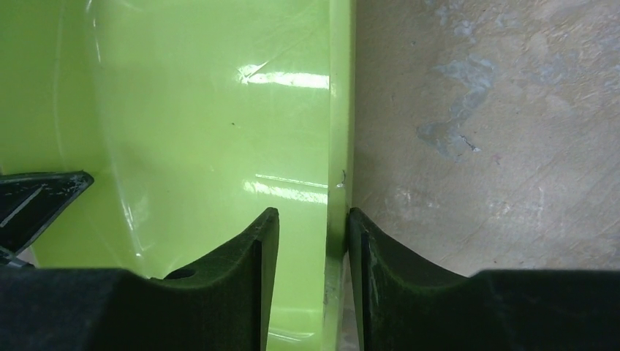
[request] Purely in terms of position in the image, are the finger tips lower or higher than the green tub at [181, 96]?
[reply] lower
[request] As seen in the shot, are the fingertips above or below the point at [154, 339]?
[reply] above
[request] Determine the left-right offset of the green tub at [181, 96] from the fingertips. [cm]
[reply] 10.3 cm to the left
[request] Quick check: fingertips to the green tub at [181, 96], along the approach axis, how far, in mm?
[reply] 123 mm
